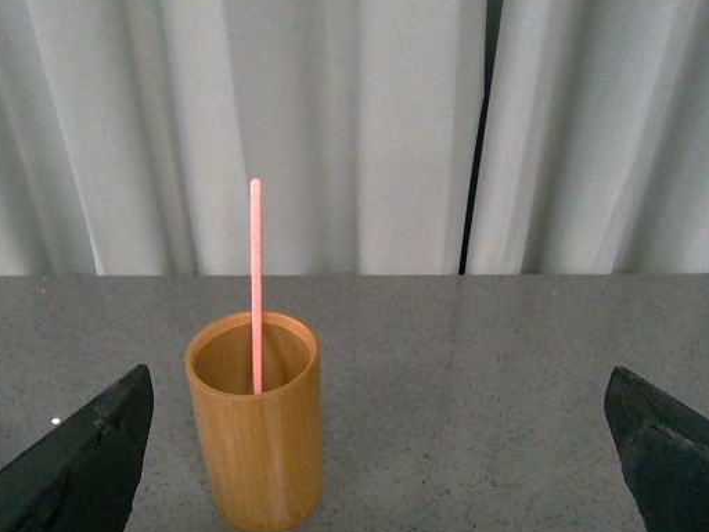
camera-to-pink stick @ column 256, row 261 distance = 36 cm
